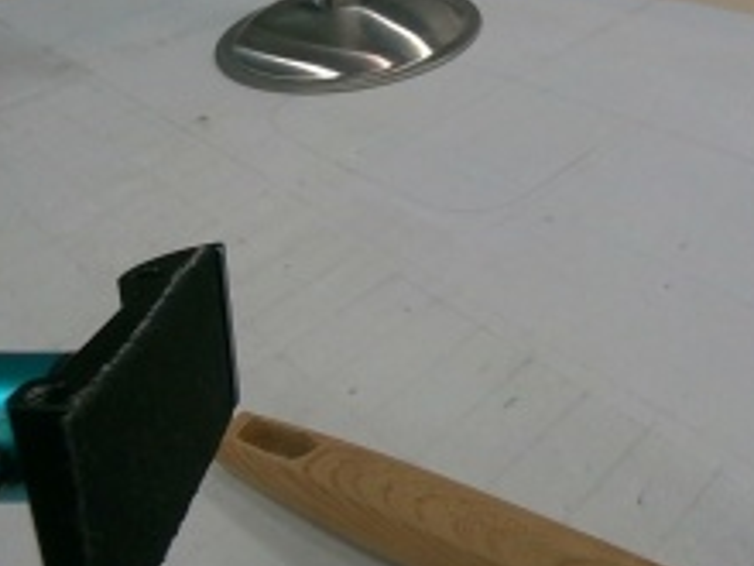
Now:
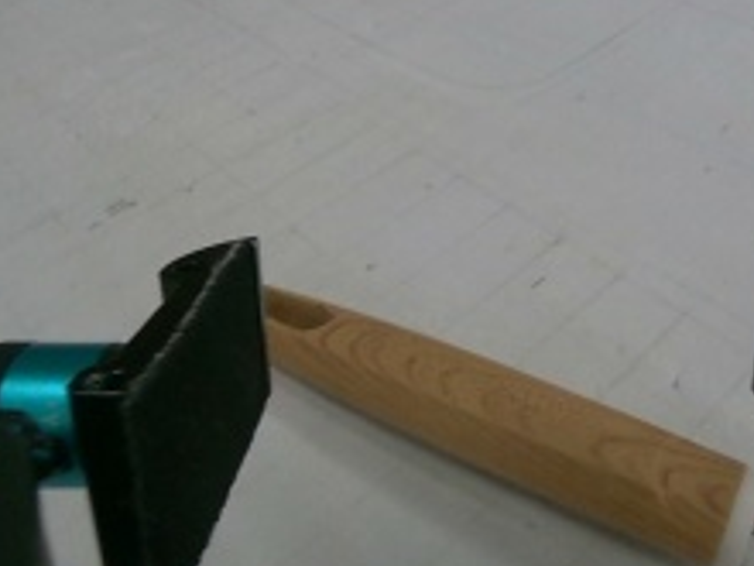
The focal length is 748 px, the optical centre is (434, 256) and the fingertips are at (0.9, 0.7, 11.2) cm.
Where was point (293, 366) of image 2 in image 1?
[278, 493]
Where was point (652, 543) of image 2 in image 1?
out of view
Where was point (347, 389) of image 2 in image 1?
[331, 516]
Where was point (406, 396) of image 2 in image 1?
[383, 522]
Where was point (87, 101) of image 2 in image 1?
[88, 232]
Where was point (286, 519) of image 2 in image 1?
out of view
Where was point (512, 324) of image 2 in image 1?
[484, 445]
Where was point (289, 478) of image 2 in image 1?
out of view
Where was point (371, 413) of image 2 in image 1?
[353, 538]
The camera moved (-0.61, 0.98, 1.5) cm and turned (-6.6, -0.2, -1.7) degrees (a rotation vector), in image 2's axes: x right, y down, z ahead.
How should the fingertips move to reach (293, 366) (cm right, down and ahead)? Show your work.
In image 1: (278, 493)
Lens distortion: small
Without the rotation = (278, 493) rotated by (6.6, 0.2, 1.7) degrees = (280, 397)
Shift in y = 397 - 366 = 31 px
Pixels from centre = 397 - 256 = 141 px
Depth = (focal length * move down - pixels from centre * move ahead) / shift = (748 * 0.98 - 141 * 1.5) / 31 = (733.04 - 211.5) / 31 = 521.54 / 31 = 16.8 cm
Right of the camera = (x - centre x) * depth / focal length = (293 - 434) * 16.8 / 748 = -3.2 cm
Down from the camera = (y - centre y) * depth / focal length = (366 - 256) * 16.8 / 748 = 2.5 cm
From the fingertips = (right, down, depth) - fingertips = (-3.2, 2.5, 16.8) - (0.9, 0.7, 11.2) = (-4.1, 1.8, 5.6) cm
Would closing now pinch that exact spot? no
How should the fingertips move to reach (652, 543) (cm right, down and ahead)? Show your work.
In image 1: out of view, so can't triangulate
Depth by eye: about 13.2 cm
Right of the camera = (x - centre x) * depth / focal length = (652 - 434) * 13.2 / 748 = 3.8 cm
Down from the camera = (y - centre y) * depth / focal length = (543 - 256) * 13.2 / 748 = 5.1 cm
From the fingertips = (right, down, depth) - fingertips = (3.8, 5.1, 13.2) - (0.9, 0.7, 11.2) = (2.9, 4.4, 2.0) cm
Would closing now pinch that exact spot? no
